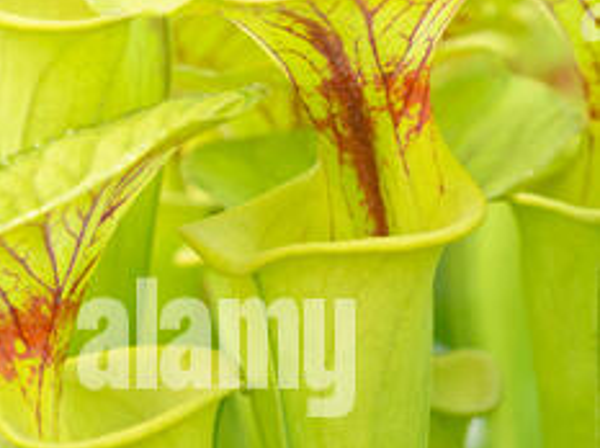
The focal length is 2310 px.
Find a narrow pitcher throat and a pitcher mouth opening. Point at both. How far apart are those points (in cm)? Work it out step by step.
Narrow pitcher throat: pixel (119, 400), depth ≈ 57.8 cm
Pitcher mouth opening: pixel (307, 230), depth ≈ 57.8 cm
Difference in the image plane ≈ 6.3 cm
Depth difference = 57.8 − 57.8 = 0.0 cm
Distance = √(difference in the image plane² + depth difference²) = √(6.3² + 0.0²) = 6.3 cm
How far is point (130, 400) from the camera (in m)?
0.578
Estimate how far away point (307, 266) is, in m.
0.552
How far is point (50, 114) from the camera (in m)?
0.588
